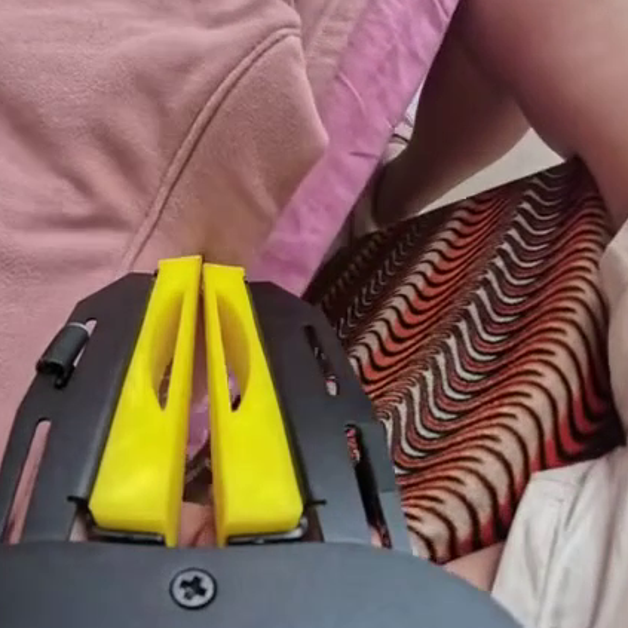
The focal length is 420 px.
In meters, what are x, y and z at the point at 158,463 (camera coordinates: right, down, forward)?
(-0.026, 0.027, 0.068)

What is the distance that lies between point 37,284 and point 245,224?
100mm

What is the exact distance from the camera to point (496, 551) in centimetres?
20.1

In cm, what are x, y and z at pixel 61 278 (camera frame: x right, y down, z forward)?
(-11.2, -1.4, 16.3)

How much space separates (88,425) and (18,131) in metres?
0.15

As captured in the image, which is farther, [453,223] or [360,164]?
[453,223]

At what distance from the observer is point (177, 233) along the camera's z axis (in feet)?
0.58

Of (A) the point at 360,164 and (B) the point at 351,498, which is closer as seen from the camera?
(B) the point at 351,498

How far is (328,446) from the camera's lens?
7.8 cm

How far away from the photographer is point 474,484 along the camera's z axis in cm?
21.3

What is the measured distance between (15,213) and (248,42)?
13.4cm

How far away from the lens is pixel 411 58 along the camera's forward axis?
0.847ft

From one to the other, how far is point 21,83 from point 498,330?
29.7 cm

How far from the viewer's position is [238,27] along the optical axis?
16.6 centimetres

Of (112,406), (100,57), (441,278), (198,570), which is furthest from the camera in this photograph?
(441,278)

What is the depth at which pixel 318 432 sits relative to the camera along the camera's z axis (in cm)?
8.0

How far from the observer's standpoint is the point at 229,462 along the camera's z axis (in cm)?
7.2

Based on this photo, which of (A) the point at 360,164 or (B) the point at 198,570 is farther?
(A) the point at 360,164

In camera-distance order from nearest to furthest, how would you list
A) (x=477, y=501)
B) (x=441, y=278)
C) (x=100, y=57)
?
(x=100, y=57)
(x=477, y=501)
(x=441, y=278)

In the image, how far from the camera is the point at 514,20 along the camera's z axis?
27.1 cm

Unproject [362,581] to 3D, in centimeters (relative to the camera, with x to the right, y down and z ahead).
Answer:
(0.9, 3.7, 5.4)

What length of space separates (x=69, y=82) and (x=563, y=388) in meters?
0.30

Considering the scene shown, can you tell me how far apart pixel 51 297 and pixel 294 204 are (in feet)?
0.43
